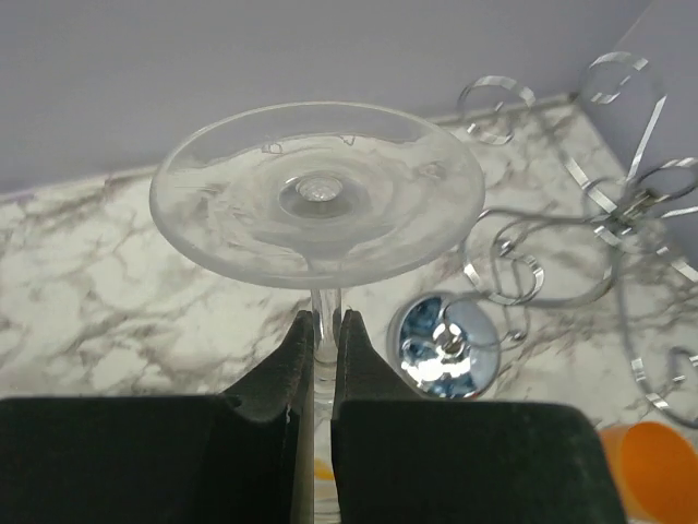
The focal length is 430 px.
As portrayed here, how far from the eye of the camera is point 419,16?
1.759 ft

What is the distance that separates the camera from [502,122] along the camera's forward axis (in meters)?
0.748

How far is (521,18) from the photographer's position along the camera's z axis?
0.604m

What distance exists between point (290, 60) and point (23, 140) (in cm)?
32.6

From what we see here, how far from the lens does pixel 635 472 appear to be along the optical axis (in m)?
0.416

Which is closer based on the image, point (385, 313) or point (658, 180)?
point (385, 313)

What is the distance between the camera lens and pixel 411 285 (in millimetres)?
582

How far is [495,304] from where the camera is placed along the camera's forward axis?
0.592 m

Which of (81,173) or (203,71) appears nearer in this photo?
(203,71)

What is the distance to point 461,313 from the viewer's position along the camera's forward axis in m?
0.554

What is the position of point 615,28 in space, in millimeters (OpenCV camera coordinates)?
(437, -396, 702)

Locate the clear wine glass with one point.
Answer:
[315, 191]

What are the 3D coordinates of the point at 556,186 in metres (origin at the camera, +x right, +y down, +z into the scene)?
(0.339, -0.135, 0.707)

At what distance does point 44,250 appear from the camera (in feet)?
1.704

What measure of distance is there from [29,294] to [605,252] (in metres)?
0.794

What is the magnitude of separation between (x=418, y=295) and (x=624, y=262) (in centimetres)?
35.0

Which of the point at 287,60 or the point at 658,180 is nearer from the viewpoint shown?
the point at 287,60

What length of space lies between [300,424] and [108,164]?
2.014ft
